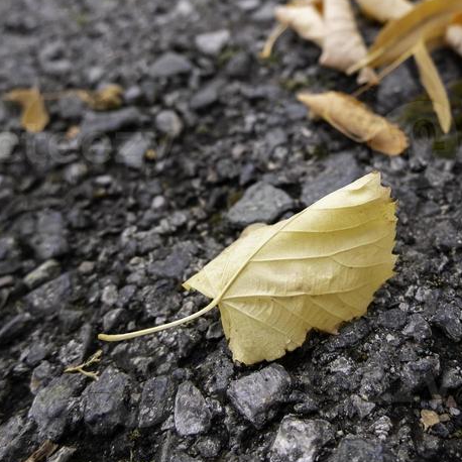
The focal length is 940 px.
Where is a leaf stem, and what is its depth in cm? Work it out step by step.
Location: (159, 325)
Opposite edges: (99, 340), (216, 305)
Size in the image = √((216 - 99)² + (340 - 305)²) = 122 px
Real size ≈ 2.5 cm
Depth = focal length × real size / size in the image = 940 × 2.5 / 122 = 19.3 cm
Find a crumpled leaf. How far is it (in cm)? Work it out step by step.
Location: (298, 273)
Opposite edges: (102, 340), (394, 215)
Size in the image = √((394 - 102)² + (340 - 215)²) = 318 px
Real size ≈ 6.3 cm
Depth = focal length × real size / size in the image = 940 × 6.3 / 318 = 18.6 cm
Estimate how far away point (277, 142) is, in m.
0.236
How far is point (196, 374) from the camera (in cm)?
18.6
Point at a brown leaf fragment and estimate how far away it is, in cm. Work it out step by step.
Location: (356, 121)
Opposite edges: (298, 94), (407, 147)
Size in the image = √((407 - 298)² + (147 - 94)²) = 121 px
Real size ≈ 3.0 cm
Depth = focal length × real size / size in the image = 940 × 3.0 / 121 = 23.3 cm
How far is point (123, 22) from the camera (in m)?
0.294
